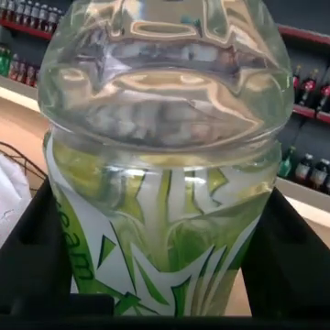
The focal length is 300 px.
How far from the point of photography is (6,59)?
1880 millimetres

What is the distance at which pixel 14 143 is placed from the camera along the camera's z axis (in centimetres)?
71.1

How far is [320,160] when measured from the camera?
203.9 cm

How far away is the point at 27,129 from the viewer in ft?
2.28

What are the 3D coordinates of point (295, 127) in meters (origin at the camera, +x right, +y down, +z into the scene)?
(0.830, -0.245, 2.020)

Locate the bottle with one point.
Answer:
(165, 183)

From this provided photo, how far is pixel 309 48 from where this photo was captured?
1803 mm

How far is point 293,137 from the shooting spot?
6.710 ft

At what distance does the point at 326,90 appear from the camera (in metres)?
1.74

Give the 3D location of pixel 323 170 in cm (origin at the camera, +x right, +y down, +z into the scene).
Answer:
(92.5, 3.6, 186.1)

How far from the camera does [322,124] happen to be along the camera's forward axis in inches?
76.73
